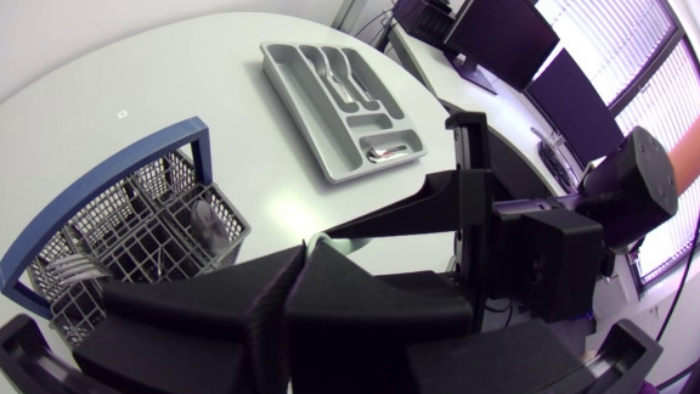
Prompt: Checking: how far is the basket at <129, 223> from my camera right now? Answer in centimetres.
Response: about 19.1 centimetres

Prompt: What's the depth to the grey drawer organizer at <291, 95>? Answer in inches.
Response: about 18.6 inches

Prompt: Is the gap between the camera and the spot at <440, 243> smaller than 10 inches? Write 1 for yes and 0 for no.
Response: 0

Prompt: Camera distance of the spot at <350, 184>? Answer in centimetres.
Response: about 50.0 centimetres

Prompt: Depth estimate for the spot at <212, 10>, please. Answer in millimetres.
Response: about 596 millimetres

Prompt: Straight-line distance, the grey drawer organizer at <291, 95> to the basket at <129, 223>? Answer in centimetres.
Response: about 36.5 centimetres

